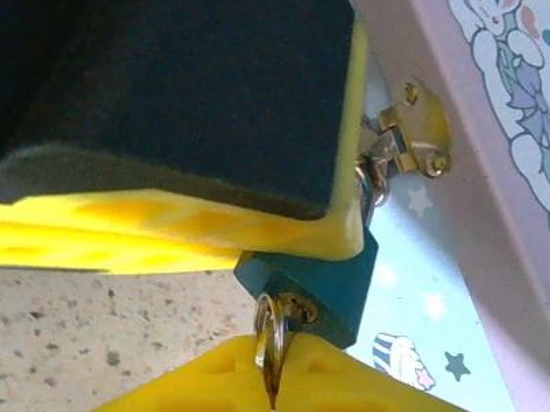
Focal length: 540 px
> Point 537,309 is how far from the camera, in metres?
approx. 0.10 metres
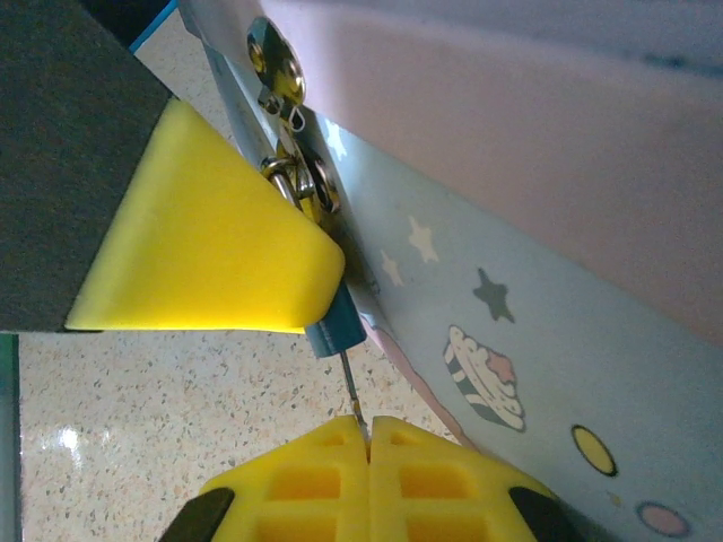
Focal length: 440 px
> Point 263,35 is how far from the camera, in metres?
approx. 0.07 metres
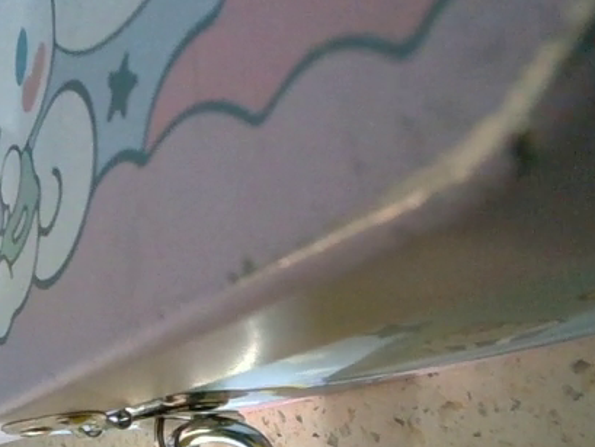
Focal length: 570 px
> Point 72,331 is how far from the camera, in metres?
approx. 0.05 metres
